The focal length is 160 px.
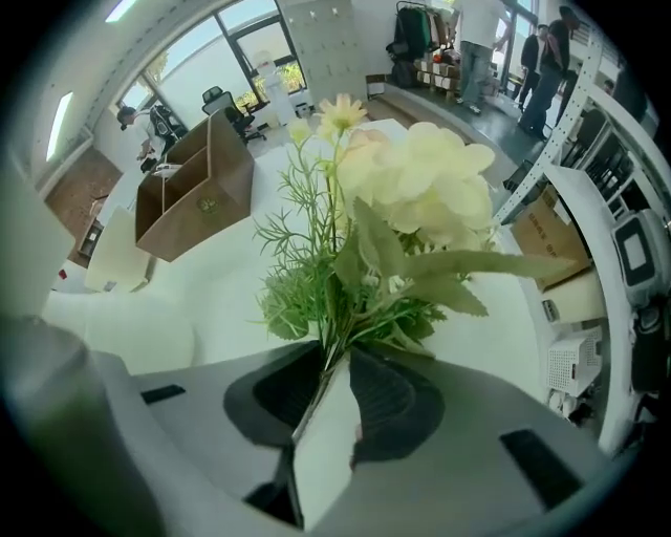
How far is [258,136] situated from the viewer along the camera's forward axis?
6.579ft

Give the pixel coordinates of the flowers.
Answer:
[419,177]
